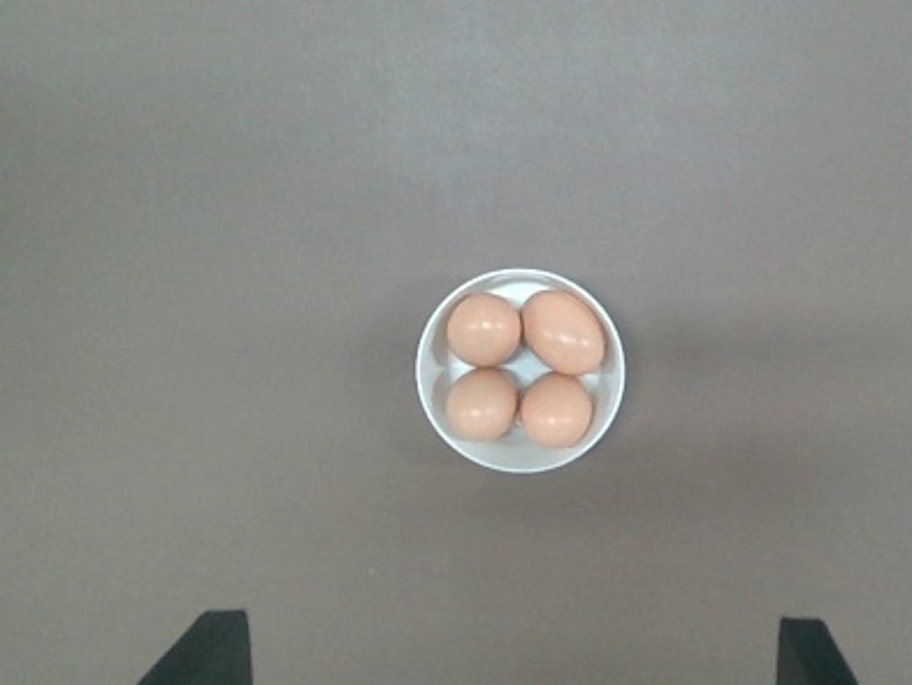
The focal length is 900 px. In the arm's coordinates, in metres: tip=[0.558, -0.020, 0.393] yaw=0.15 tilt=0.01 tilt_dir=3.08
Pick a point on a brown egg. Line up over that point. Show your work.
Brown egg: at (562, 330)
Going straight down, the gripper lands at: (561, 347)
Error right in the image ~ 0.000 m
Error up in the image ~ 0.009 m
Image right, in the arm's axes = (cos(yaw), sin(yaw)) = (cos(0.15), sin(0.15)) = (0.989, 0.149)
Image up, in the arm's axes = (-sin(yaw), cos(yaw)) = (-0.149, 0.989)
Move = error right * image right + error up * image up = 0.000 * (0.989, 0.149) + 0.009 * (-0.149, 0.989) = (-0.001, 0.009) m
Target = tip + move = (0.558, -0.020) + (-0.001, 0.009) = (0.557, -0.011) m
Length of the move = sqrt((-0.001)**2 + 0.009**2) = 0.009 m
Lined up to begin with (within 0.02 m)? 0.009 < 0.02, so yes
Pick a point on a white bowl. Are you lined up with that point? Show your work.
White bowl: at (516, 453)
Going straight down, the gripper lands at: (561, 347)
Error right in the image ~ -0.028 m
Error up in the image ~ -0.063 m
Image right, in the arm's axes = (cos(yaw), sin(yaw)) = (cos(0.15), sin(0.15)) = (0.989, 0.149)
Image up, in the arm's axes = (-sin(yaw), cos(yaw)) = (-0.149, 0.989)
Move = error right * image right + error up * image up = -0.028 * (0.989, 0.149) + (-0.063) * (-0.149, 0.989) = (-0.018, -0.066) m
Target = tip + move = (0.558, -0.020) + (-0.018, -0.066) = (0.540, -0.086) m
Length of the move = sqrt((-0.018)**2 + (-0.066)**2) = 0.068 m
Lined up (within 0.02 m)? 0.068 >= 0.02, so no
